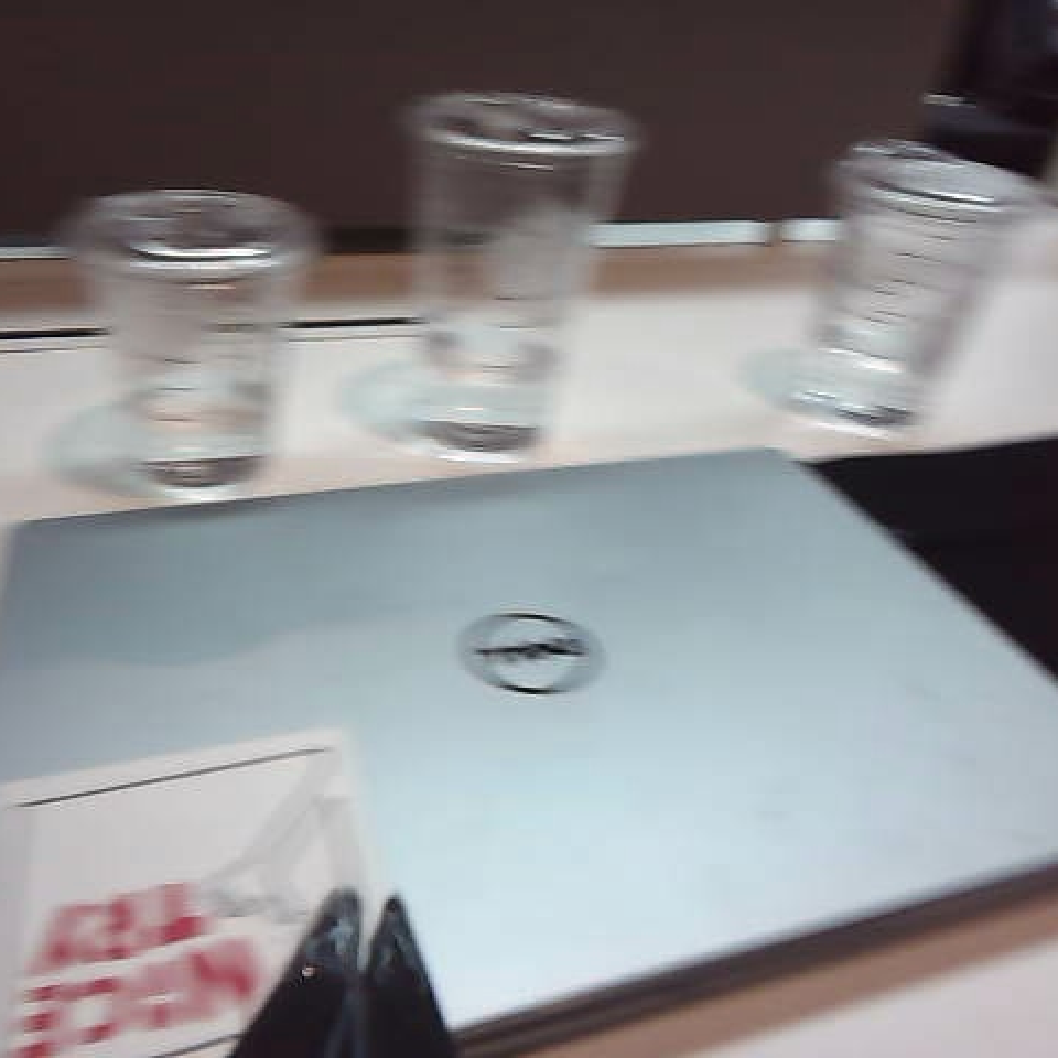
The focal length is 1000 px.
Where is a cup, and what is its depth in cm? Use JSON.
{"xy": [195, 274], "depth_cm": 36.2}
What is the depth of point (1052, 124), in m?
1.03
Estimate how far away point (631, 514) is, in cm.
39.9
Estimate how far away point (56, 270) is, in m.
0.65
